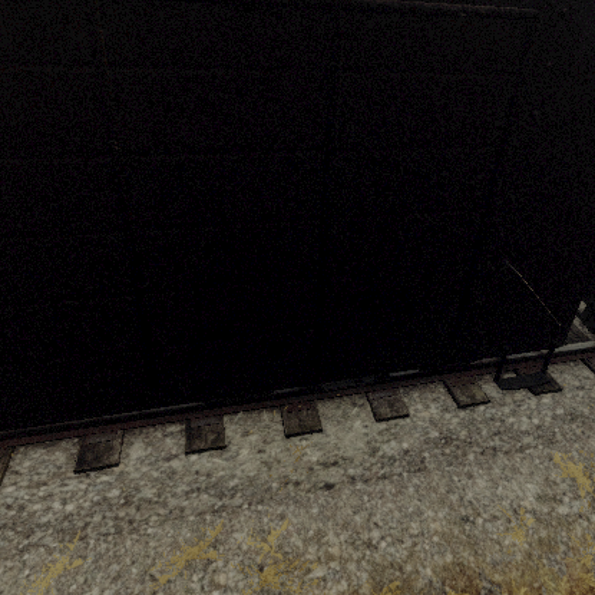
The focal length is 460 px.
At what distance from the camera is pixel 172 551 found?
4.46 meters

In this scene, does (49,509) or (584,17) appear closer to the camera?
(584,17)

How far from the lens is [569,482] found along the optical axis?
4.98 metres

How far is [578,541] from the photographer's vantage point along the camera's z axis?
4505 millimetres

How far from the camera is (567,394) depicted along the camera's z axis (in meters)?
5.73

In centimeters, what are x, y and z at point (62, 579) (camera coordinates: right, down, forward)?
(-192, 230, 429)

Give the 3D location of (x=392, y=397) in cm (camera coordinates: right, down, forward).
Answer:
(115, 115, 559)

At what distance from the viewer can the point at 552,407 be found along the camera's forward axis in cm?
558

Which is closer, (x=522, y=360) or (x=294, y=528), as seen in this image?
(x=294, y=528)

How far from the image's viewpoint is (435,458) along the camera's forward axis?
5.14 meters

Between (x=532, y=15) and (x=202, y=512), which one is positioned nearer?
(x=532, y=15)

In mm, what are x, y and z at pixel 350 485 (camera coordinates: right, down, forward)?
(569, 1872, 4945)

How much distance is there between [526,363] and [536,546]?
2.24 metres

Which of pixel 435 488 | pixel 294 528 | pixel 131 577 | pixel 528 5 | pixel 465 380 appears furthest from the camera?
pixel 465 380

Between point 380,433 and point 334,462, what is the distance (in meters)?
0.61

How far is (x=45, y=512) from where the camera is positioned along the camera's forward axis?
4.62m

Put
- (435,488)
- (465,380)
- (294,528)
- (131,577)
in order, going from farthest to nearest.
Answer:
(465,380) → (435,488) → (294,528) → (131,577)

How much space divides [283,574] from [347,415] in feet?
5.53

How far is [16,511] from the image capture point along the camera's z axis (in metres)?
4.61

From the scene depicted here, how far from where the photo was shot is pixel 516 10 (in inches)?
102

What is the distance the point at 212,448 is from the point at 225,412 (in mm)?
435

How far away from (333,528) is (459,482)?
1.42 metres

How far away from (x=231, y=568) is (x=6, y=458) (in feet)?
8.13
